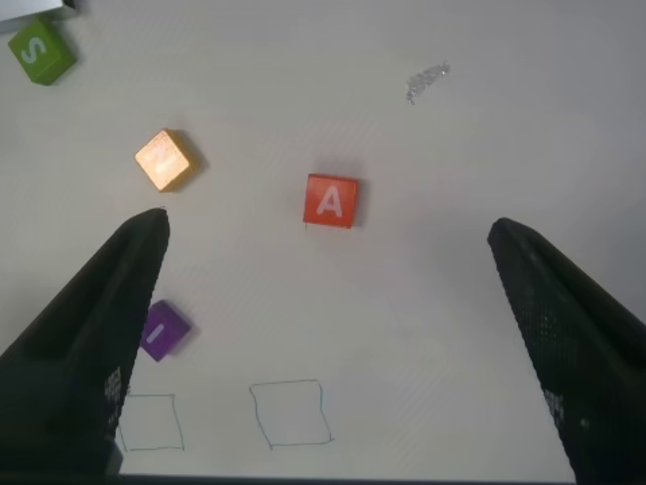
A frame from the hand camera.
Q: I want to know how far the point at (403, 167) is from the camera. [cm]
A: Estimated at 27 centimeters.
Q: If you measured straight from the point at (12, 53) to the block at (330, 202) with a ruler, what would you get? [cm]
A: Best guess: 23 centimeters.
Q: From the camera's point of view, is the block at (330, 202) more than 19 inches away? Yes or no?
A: No.
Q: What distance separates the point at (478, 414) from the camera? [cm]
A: It's about 29 centimeters away.
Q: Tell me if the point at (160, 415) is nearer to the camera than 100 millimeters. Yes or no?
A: No.
